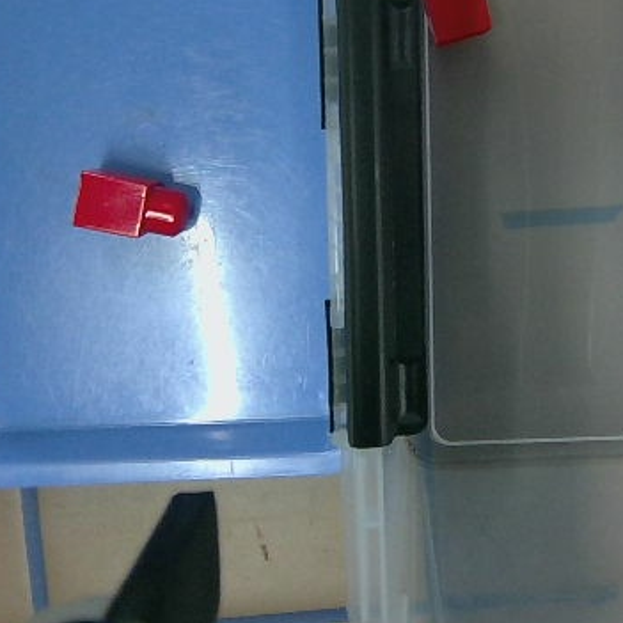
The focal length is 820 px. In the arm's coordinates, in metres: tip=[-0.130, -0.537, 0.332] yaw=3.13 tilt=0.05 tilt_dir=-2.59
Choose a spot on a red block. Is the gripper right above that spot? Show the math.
Red block: at (128, 206)
Going straight down, the gripper lands at: (425, 312)
Gap right in the picture ≈ -0.155 m
Gap up in the picture ≈ 0.034 m
Picture right, in the arm's axes = (cos(yaw), sin(yaw)) = (cos(3.13), sin(3.13)) = (-1.000, 0.012)
Picture up, in the arm's axes = (-sin(yaw), cos(yaw)) = (-0.012, -1.000)
Move = gap right × picture right + gap up × picture up = -0.155 × (-1.000, 0.012) + 0.034 × (-0.012, -1.000) = (0.155, -0.036) m
New position = tip + move = (-0.130, -0.537) + (0.155, -0.036) = (0.025, -0.573) m
Length of the move = √(0.155² + (-0.036)²) = 0.159 m
Lined up (within 0.02 m)? 0.159 ≥ 0.02, so no
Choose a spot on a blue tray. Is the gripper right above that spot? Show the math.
Blue tray: at (77, 25)
Going straight down, the gripper lands at: (425, 312)
Gap right in the picture ≈ -0.189 m
Gap up in the picture ≈ 0.136 m
Picture right, in the arm's axes = (cos(yaw), sin(yaw)) = (cos(3.13), sin(3.13)) = (-1.000, 0.012)
Picture up, in the arm's axes = (-sin(yaw), cos(yaw)) = (-0.012, -1.000)
Move = gap right × picture right + gap up × picture up = -0.189 × (-1.000, 0.012) + 0.136 × (-0.012, -1.000) = (0.187, -0.138) m
New position = tip + move = (-0.130, -0.537) + (0.187, -0.138) = (0.057, -0.675) m
Length of the move = √(0.187² + (-0.138)²) = 0.232 m
Lined up (within 0.02 m)? 0.232 ≥ 0.02, so no
